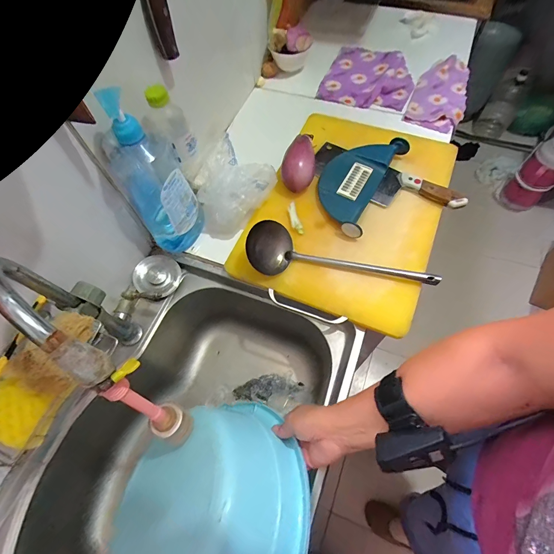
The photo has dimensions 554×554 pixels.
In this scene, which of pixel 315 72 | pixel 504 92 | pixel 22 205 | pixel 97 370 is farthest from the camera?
pixel 504 92

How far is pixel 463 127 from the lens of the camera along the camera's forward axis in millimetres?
1858

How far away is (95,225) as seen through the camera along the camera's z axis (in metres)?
0.476

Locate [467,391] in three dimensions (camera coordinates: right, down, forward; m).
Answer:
(0.180, 0.108, 0.297)

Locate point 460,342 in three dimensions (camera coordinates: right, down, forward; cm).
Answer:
(17.9, 6.4, 30.8)

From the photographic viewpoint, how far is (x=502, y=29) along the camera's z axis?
1489 millimetres

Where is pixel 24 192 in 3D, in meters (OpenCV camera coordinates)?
(-0.293, -0.098, 0.364)

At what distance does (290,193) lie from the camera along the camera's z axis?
1.988ft

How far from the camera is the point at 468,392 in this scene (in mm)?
297

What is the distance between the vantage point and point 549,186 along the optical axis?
152.0 centimetres

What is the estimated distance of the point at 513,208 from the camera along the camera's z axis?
161.1 centimetres

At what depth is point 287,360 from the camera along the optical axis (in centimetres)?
68.1

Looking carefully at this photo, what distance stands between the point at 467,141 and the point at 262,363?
197.5 cm

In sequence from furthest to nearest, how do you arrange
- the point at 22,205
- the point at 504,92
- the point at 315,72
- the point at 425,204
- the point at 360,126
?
the point at 504,92, the point at 315,72, the point at 360,126, the point at 425,204, the point at 22,205

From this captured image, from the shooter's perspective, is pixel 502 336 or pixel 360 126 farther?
pixel 360 126

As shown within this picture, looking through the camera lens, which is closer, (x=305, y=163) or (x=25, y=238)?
(x=25, y=238)

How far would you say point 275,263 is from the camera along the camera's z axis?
1.746ft

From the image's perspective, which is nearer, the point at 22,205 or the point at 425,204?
the point at 22,205

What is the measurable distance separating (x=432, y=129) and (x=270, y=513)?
2.604ft

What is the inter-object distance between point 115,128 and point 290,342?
1.576 ft

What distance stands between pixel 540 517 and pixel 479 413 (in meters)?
0.088

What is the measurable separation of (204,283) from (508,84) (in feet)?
6.286

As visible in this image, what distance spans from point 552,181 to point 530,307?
0.630 meters
